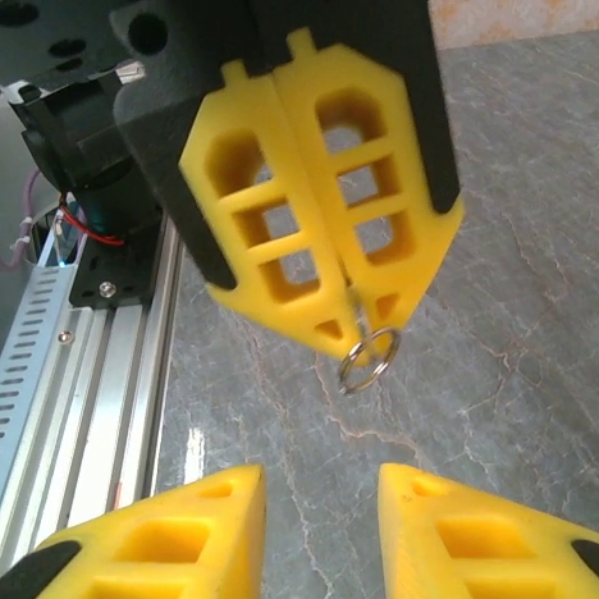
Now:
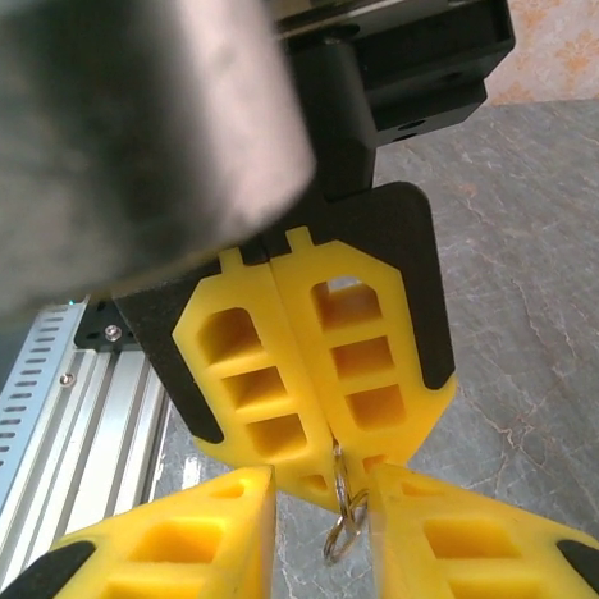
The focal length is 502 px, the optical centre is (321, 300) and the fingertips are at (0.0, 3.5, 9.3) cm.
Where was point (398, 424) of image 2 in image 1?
[407, 257]
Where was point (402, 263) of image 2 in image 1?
[405, 65]
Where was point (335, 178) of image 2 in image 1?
out of view
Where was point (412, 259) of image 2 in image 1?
[415, 59]
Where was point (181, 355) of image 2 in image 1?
[188, 187]
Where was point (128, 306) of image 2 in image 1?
[133, 134]
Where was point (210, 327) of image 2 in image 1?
[217, 154]
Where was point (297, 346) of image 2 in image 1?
[305, 171]
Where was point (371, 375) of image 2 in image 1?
[379, 201]
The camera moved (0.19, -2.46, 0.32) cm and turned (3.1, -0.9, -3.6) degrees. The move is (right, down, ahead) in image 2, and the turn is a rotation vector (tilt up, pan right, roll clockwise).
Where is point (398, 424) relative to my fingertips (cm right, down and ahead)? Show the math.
Same point in image 1: (407, 257)
Lens distortion: small
With the camera's turn undone = (407, 257) rotated by (-3.1, 0.9, 3.6) degrees = (417, 290)
Parallax in y = 290 - 424 = -134 px
Pixels from centre = 290 - 300 = -10 px
Depth = (focal length × move down - pixels from centre × move ahead) / parallax = (502 × (-2.46) - (-10) × 0.32) / (-134) = (-1234.92 - (-3.2)) / (-134) = -1231.72 / (-134) = 9.2 cm
Right of the camera = (x - centre x) × depth / focal length = (398 - 321) × 9.2 / 502 = 1.4 cm
Down from the camera = (y - centre y) × depth / focal length = (424 - 300) × 9.2 / 502 = 2.3 cm
Offset = (right, down, depth) - fingertips = (1.4, 2.3, 9.2) - (0.0, 3.5, 9.3) = (1.4, -1.2, -0.1) cm
Between the fingers? maybe
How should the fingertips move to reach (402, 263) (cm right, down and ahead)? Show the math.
Same point in image 1: (405, 65)
Lens distortion: small
With the camera's turn undone = (405, 65) rotated by (-3.1, 0.9, 3.6) degrees = (425, 102)
Parallax in y = 102 - 263 = -161 px
Pixels from centre = 102 - 300 = -198 px
Depth = (focal length × move down - pixels from centre × move ahead) / parallax = (502 × (-2.46) - (-198) × 0.32) / (-161) = (-1234.92 - (-63.36)) / (-161) = -1171.56 / (-161) = 7.3 cm
Right of the camera = (x - centre x) × depth / focal length = (402 - 321) × 7.3 / 502 = 1.2 cm
Down from the camera = (y - centre y) × depth / focal length = (263 - 300) × 7.3 / 502 = -0.5 cm
Offset = (right, down, depth) - fingertips = (1.2, -0.5, 7.3) - (0.0, 3.5, 9.3) = (1.2, -4.0, -2.0) cm
Between the fingers? no
